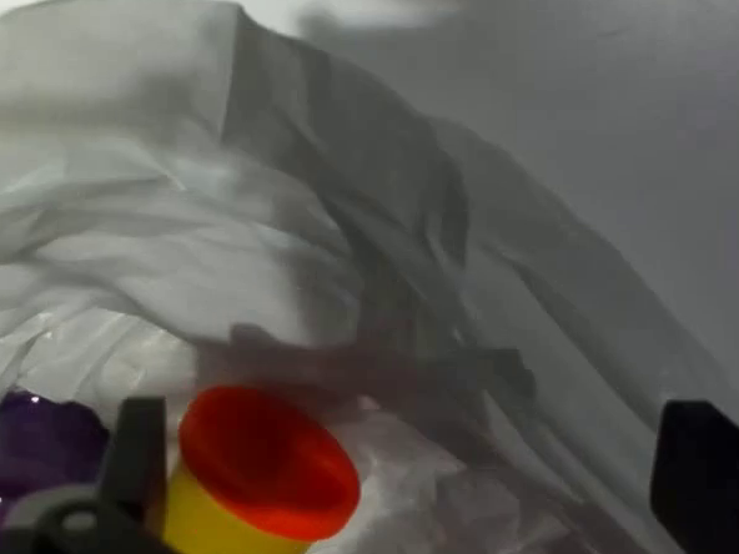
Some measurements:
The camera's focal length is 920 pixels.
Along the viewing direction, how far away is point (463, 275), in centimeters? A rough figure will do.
20 cm

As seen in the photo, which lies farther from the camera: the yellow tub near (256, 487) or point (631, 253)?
point (631, 253)

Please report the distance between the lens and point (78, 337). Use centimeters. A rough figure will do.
24 cm

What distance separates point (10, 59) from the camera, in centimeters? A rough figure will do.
17 cm

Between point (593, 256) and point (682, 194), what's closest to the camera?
point (593, 256)

